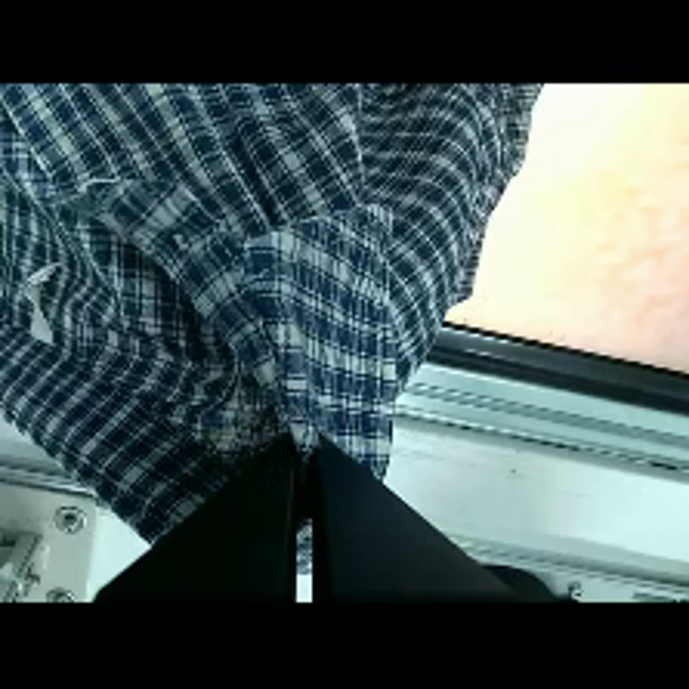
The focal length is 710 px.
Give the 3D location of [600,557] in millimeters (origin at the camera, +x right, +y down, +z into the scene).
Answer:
(179, 150, 503)

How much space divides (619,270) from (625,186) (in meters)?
0.048

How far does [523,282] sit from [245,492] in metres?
0.333

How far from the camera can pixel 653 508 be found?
1.606 feet

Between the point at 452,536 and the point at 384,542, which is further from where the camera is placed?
the point at 452,536

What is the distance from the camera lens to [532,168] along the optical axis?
40.3 centimetres

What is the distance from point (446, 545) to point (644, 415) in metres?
0.397

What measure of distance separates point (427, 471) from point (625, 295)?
162mm

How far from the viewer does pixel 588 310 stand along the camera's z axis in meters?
0.435

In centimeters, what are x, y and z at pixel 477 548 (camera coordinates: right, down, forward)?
(9.2, 14.2, 49.3)

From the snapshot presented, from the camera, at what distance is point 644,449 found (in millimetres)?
472

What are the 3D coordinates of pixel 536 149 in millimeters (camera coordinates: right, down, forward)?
(104, -106, 399)

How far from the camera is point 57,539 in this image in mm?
444

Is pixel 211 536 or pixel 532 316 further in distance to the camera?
pixel 532 316

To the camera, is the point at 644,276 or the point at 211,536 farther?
the point at 644,276

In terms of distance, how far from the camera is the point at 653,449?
0.472m

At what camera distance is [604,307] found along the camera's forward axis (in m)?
0.435

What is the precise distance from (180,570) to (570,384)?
389 mm

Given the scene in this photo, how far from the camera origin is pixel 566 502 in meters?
0.485

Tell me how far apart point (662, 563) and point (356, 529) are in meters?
0.471

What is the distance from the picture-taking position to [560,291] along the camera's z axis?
0.430 metres
